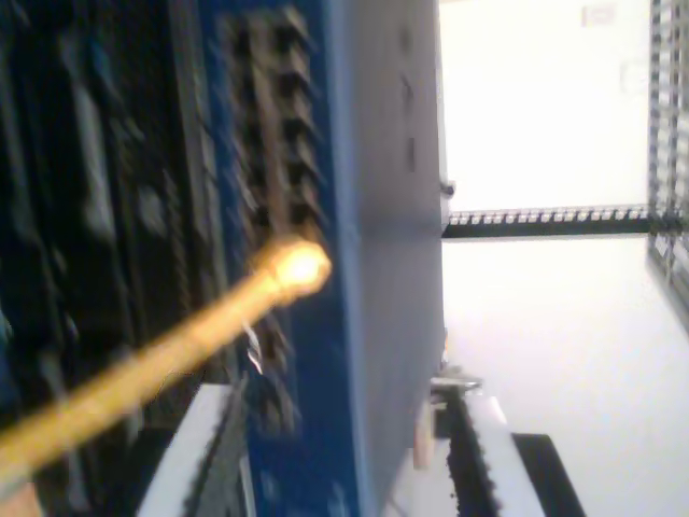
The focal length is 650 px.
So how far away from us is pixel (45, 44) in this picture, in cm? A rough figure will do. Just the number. 21
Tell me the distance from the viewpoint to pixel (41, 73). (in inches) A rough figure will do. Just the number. 8
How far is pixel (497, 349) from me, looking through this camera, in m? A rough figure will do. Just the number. 1.71
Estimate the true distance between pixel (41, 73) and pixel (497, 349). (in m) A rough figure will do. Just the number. 1.60
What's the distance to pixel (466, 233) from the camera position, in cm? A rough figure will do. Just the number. 104
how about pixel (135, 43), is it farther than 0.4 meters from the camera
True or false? False.
